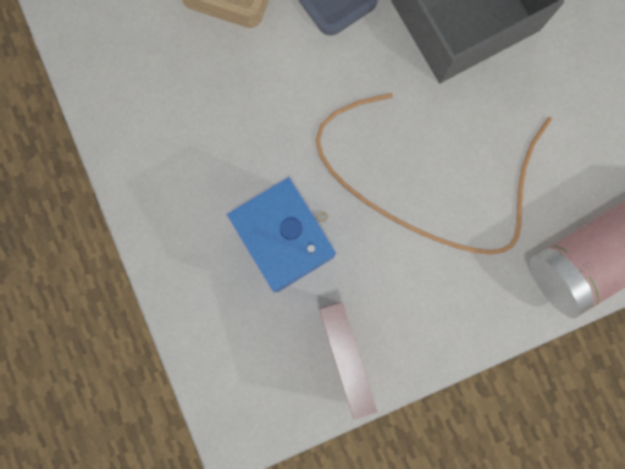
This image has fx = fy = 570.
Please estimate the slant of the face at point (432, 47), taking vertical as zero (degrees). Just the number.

0

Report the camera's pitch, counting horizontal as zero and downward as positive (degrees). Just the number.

84

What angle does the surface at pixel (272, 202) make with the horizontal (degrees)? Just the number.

0

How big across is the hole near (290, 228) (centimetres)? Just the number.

2

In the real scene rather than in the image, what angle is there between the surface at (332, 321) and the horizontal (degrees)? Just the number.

0

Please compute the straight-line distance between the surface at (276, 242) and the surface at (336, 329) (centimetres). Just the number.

9

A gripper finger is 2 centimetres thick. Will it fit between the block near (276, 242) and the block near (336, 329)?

Yes

